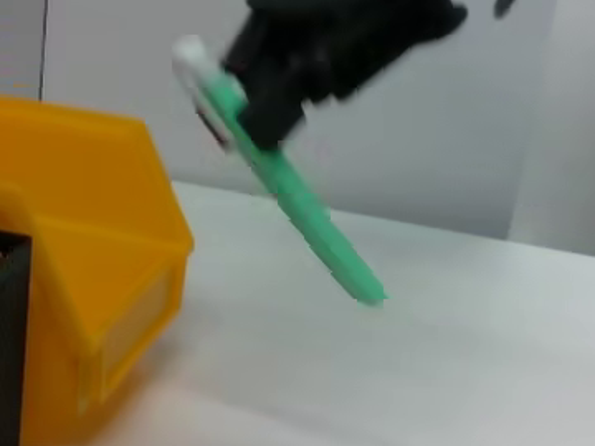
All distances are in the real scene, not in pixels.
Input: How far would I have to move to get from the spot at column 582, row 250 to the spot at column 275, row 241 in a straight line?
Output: 210.2 cm
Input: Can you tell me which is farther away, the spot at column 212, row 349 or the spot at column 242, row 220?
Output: the spot at column 242, row 220
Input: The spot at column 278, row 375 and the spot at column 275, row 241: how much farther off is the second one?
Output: 20.0 cm
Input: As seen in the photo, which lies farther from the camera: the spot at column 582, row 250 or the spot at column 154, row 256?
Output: the spot at column 582, row 250
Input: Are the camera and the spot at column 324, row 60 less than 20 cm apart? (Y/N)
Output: N
